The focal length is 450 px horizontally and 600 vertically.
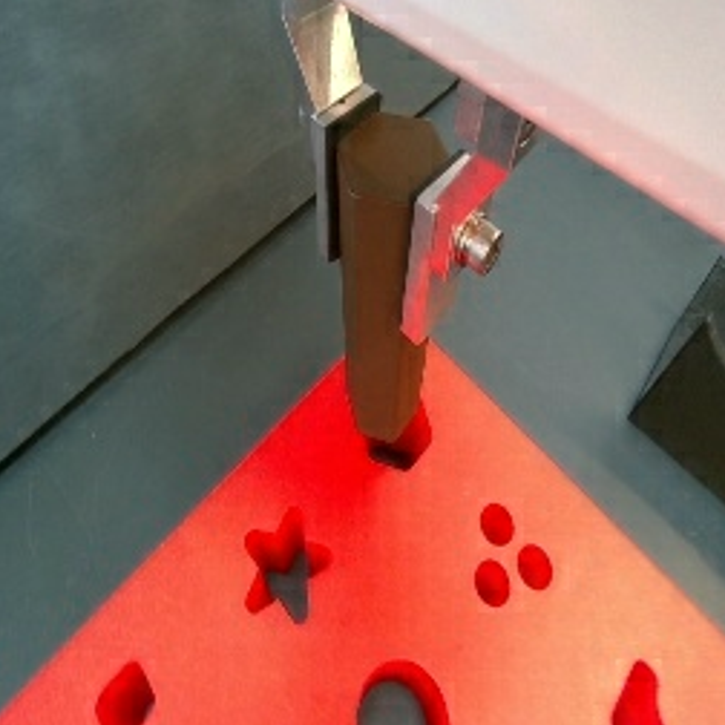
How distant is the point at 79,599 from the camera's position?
8.94 inches

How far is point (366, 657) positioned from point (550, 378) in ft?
0.623

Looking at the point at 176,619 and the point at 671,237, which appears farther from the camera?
the point at 671,237

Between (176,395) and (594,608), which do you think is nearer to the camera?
(594,608)

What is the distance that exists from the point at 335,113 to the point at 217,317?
20.9cm

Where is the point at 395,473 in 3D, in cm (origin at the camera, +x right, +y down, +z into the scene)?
(1.5, 3.9, 21.1)

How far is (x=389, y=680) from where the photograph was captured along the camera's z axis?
0.208 m

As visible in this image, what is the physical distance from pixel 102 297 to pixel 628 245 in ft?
1.254

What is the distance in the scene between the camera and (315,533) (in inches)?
7.78

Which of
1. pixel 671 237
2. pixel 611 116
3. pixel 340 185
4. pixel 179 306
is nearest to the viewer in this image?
pixel 611 116

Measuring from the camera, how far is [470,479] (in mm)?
212

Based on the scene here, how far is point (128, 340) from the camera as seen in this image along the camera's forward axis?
28.6 centimetres

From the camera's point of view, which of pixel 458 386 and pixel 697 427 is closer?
pixel 458 386

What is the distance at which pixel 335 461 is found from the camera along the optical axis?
0.213 m

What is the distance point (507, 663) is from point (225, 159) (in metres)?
0.284

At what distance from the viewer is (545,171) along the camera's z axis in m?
0.392

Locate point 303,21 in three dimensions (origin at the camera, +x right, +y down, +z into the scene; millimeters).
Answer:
(-15, -64, 112)

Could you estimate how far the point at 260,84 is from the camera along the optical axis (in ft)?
1.056

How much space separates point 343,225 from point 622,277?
0.292 meters

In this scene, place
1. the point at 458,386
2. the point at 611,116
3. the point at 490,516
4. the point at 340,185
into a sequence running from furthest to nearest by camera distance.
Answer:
the point at 458,386
the point at 490,516
the point at 340,185
the point at 611,116

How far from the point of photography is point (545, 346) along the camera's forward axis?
0.309 metres

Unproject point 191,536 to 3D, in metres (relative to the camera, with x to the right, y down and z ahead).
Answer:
(-0.075, 0.057, 0.195)

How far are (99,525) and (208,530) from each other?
9.2 cm
